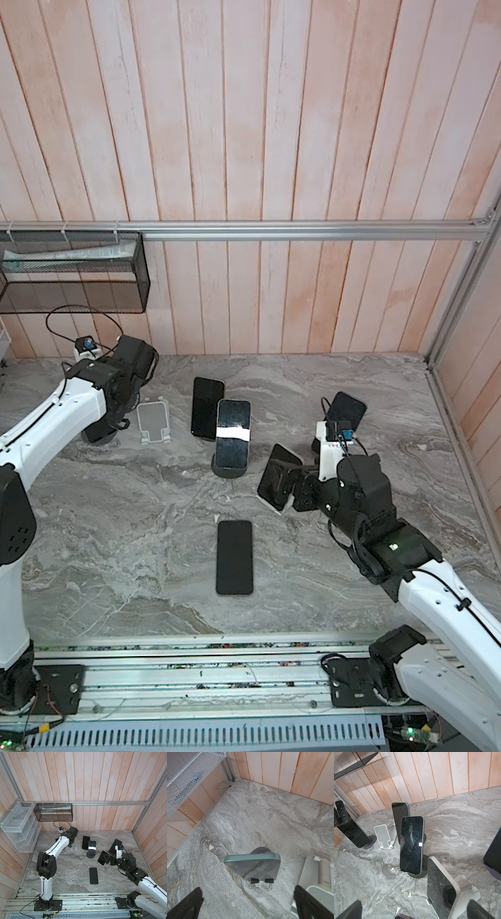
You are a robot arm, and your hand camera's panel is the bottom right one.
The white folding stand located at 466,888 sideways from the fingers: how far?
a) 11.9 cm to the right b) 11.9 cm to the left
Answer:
a
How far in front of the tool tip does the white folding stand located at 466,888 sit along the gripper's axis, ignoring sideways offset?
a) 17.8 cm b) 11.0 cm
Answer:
b
